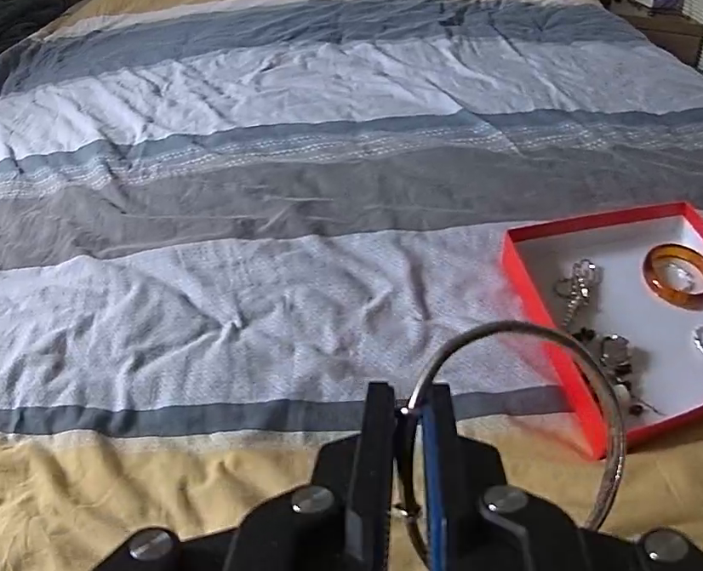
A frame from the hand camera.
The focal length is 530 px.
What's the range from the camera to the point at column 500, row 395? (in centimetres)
35.9
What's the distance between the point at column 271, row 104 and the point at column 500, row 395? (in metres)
0.552
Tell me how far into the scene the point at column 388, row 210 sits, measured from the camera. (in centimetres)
51.6
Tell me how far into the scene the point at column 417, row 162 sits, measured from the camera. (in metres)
0.581
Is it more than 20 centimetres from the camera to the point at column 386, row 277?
yes
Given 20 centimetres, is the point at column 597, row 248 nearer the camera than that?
no
